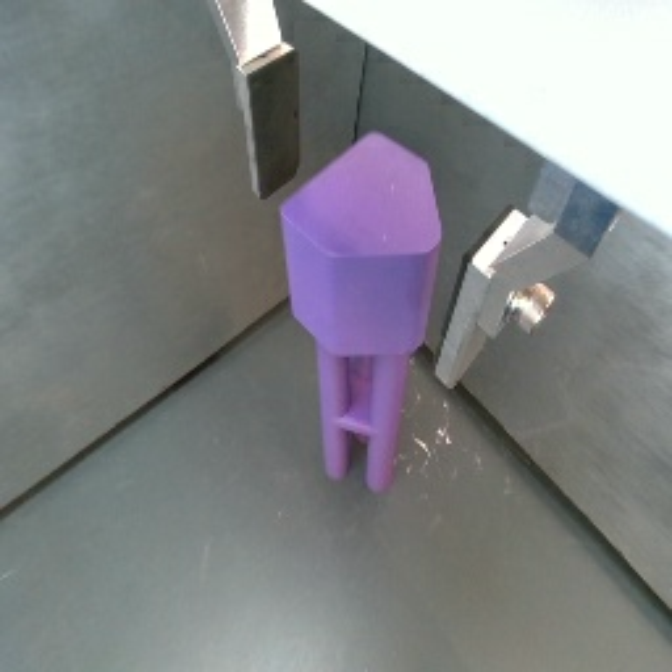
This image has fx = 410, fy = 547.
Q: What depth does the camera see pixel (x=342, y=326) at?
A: 15.2 centimeters.
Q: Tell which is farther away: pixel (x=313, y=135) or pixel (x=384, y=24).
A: Pixel (x=313, y=135).
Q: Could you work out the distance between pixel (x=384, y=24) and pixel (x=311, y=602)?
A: 21.1 centimeters.
